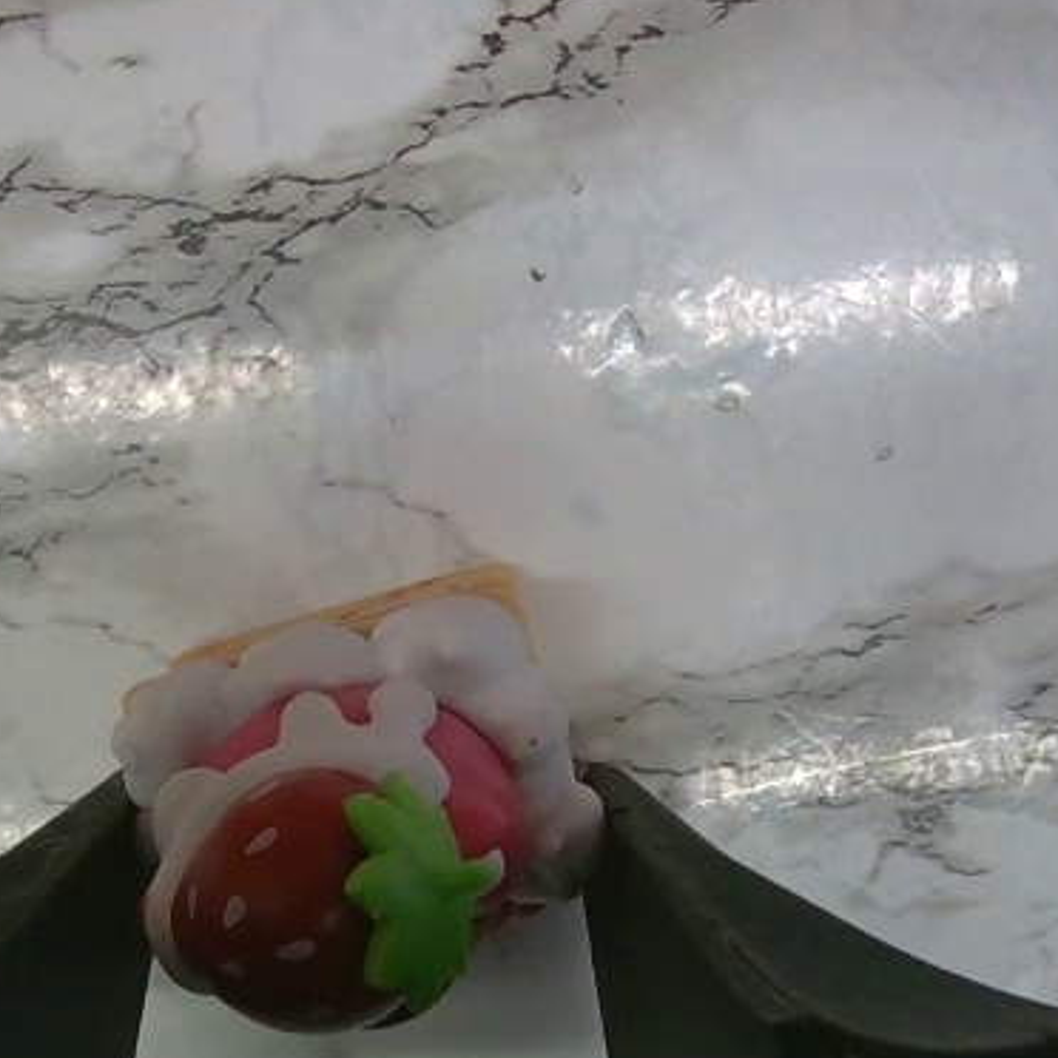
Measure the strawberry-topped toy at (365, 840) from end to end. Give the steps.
Actual size ≈ 4.3 cm
Endpoints: (301, 622), (416, 1012)
Size in pixels = √((416 − 301)² + (1012 − 622)²) = 407 px
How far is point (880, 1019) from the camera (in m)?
0.068
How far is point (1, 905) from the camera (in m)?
0.098
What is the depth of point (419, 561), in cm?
14.9
